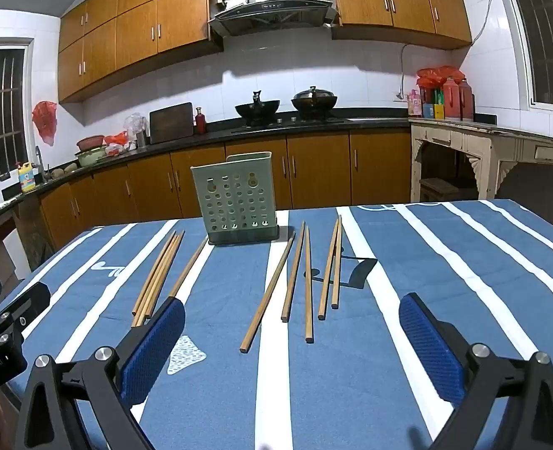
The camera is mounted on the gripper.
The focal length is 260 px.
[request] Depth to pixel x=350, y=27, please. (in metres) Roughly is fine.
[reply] 1.38 metres
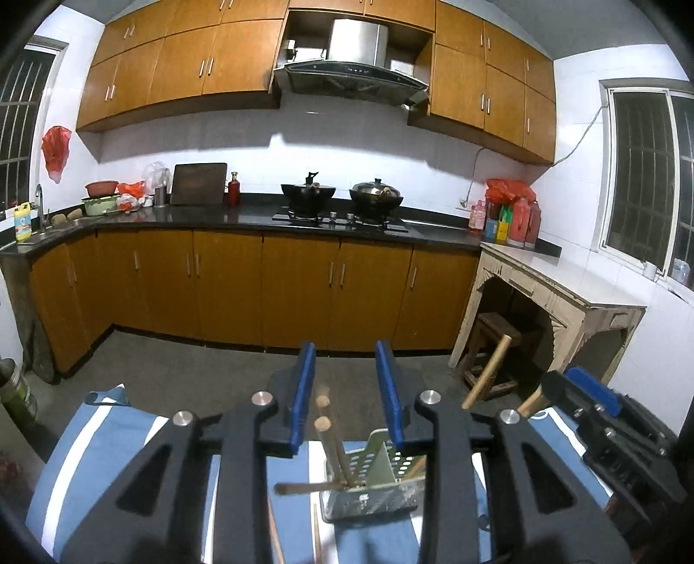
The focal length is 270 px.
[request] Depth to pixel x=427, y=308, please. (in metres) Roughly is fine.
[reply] 1.49 metres
